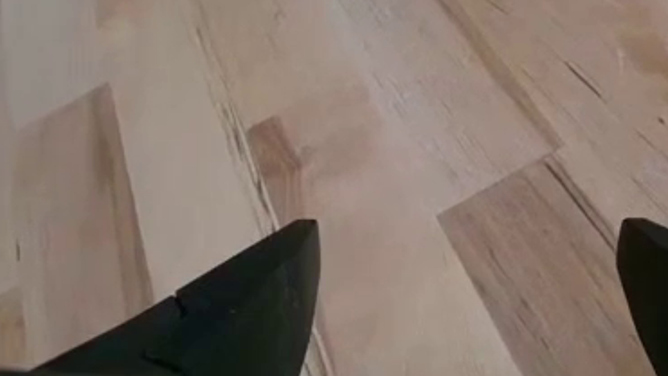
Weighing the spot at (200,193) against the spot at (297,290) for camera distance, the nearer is the spot at (297,290).
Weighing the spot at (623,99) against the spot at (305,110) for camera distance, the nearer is the spot at (623,99).
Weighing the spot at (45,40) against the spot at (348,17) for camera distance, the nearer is the spot at (348,17).
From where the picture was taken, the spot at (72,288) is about 0.21 m away.
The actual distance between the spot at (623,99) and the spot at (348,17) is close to 0.10 m.
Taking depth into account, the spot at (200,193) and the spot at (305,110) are 0.04 m apart.
